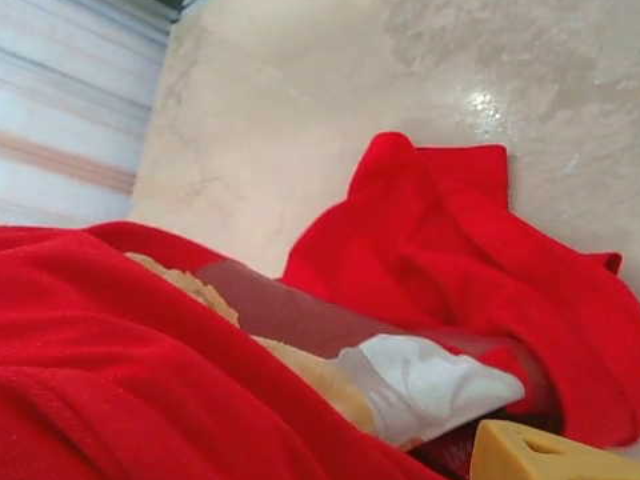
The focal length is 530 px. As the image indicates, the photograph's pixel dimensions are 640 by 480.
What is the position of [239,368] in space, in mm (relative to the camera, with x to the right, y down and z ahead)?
(-16, 25, 102)

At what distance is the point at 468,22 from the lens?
32.9 centimetres

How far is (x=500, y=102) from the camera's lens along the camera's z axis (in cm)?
29.8

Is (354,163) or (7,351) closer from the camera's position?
(7,351)

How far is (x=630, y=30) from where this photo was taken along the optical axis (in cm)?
25.2

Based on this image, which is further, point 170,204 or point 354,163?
point 170,204

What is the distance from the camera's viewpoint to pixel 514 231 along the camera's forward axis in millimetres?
248

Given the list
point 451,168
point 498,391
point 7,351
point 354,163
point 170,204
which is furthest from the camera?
point 170,204

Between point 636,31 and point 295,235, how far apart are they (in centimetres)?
25.3

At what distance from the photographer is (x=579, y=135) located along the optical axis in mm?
258

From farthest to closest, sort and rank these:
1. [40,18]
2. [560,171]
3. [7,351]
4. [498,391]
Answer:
1. [40,18]
2. [560,171]
3. [498,391]
4. [7,351]

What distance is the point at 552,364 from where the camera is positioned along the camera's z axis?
199 millimetres

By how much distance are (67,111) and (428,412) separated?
2.332 ft

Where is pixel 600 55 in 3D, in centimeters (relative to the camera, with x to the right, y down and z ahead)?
(13.7, -9.0, 25.9)

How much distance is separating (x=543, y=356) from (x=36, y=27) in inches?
29.63

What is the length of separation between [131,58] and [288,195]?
0.484 meters

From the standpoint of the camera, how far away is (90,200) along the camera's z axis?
74.6cm

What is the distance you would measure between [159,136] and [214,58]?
13.9 centimetres

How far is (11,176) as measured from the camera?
0.683 meters

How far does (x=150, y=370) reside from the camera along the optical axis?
0.080m

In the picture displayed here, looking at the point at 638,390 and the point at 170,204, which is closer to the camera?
the point at 638,390

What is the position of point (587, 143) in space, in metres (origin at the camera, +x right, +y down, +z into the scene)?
(0.128, -0.046, 0.254)

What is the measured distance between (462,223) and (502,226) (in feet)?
0.073
